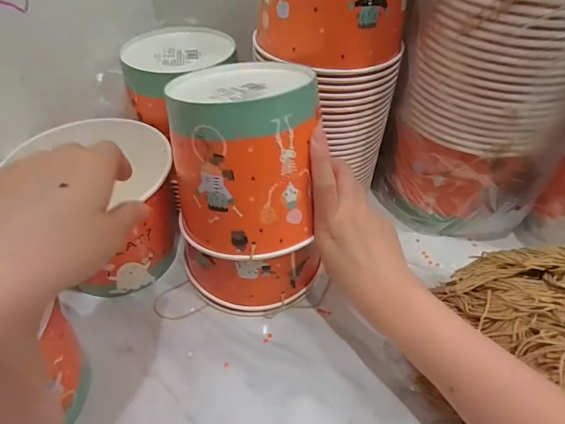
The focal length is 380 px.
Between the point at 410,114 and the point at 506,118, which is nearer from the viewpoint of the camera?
the point at 506,118

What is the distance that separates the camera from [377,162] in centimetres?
51.6

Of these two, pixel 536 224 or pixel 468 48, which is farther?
pixel 536 224

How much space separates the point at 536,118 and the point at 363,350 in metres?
0.28

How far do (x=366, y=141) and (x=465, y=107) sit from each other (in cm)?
11.1

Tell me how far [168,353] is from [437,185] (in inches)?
13.81

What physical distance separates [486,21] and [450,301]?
252mm

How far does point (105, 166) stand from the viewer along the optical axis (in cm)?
23.1

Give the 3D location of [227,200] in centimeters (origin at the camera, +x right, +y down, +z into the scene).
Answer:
(-4.6, -0.9, 31.5)

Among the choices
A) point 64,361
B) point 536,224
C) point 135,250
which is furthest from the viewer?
point 536,224

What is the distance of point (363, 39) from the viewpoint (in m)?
0.36

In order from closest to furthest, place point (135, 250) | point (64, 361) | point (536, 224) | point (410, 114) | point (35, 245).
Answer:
1. point (35, 245)
2. point (64, 361)
3. point (135, 250)
4. point (410, 114)
5. point (536, 224)

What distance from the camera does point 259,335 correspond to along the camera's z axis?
39.2 centimetres

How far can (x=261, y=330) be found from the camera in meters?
0.40

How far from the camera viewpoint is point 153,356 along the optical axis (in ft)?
1.23

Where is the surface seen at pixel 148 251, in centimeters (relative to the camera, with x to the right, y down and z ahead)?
(-13.9, 4.1, 39.1)

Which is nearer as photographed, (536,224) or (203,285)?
(203,285)

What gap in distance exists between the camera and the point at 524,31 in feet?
1.00

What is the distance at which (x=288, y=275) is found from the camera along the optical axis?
1.271ft

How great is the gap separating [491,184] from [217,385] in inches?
13.78

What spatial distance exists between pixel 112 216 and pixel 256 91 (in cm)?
18.1

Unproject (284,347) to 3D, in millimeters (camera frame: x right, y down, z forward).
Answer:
(2, 136, 383)

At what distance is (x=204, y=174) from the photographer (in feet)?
1.02
